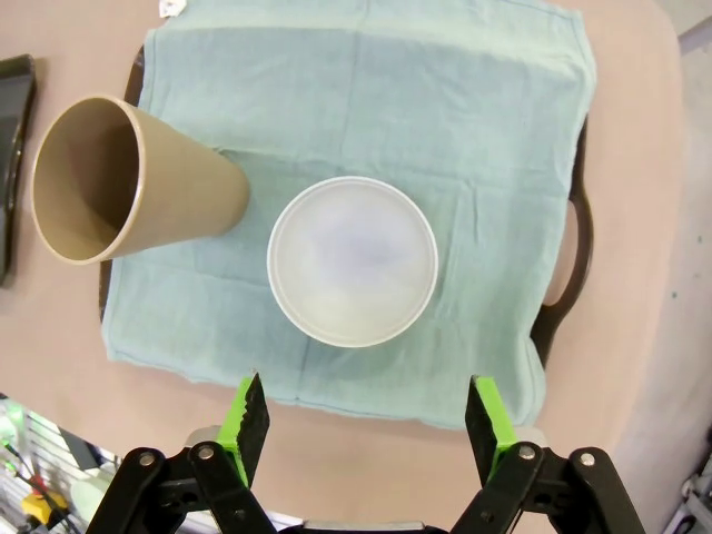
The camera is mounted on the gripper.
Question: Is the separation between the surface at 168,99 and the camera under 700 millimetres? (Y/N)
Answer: Y.

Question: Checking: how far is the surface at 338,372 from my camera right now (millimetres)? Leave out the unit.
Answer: 314

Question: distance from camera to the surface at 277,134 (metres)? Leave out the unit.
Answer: 0.308

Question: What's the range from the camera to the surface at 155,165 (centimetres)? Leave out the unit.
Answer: 16.6

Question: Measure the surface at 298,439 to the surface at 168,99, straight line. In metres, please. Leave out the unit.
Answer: 0.329

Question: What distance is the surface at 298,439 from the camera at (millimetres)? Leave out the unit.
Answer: 349

